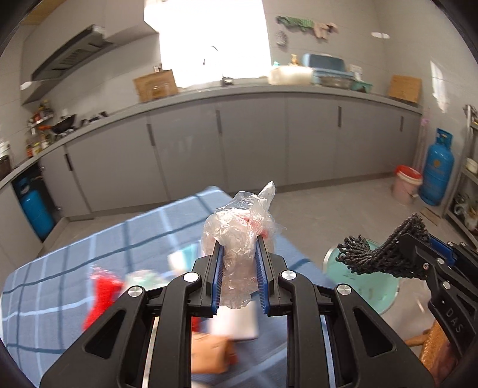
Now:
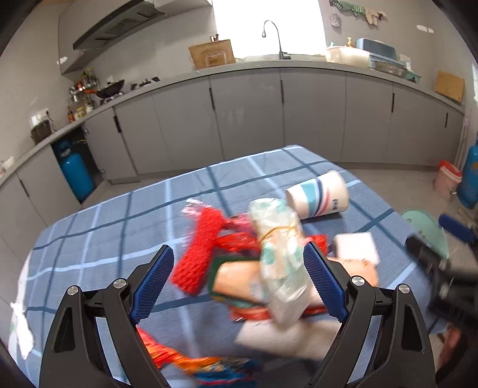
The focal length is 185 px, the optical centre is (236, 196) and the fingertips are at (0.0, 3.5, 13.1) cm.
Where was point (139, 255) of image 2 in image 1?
[71, 307]
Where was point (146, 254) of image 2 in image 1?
[75, 307]
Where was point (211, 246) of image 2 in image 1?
[105, 306]
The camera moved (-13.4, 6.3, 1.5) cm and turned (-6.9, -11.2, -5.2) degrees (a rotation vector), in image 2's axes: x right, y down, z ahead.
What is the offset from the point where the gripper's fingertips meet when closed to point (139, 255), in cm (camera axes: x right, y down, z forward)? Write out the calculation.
In image 1: (71, 307)
Lens distortion: too large to triangulate
Depth ≈ 26.3 cm
Right of the camera ≈ -16.1 cm
Down from the camera ≈ 9.9 cm
Offset = (right, down, depth) - fingertips = (-16.1, 9.9, 26.3) - (0.0, 3.5, 13.1) = (-16.1, 6.4, 13.2) cm
Is that point where the fingertips would close? no
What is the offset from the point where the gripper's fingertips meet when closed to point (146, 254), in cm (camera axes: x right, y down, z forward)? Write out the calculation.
In image 1: (75, 307)
Lens distortion: too large to triangulate
Depth ≈ 26.4 cm
Right of the camera ≈ -14.7 cm
Down from the camera ≈ 9.5 cm
Offset = (right, down, depth) - fingertips = (-14.7, 9.5, 26.4) - (0.0, 3.5, 13.1) = (-14.7, 6.0, 13.3) cm
Is that point where the fingertips would close? no
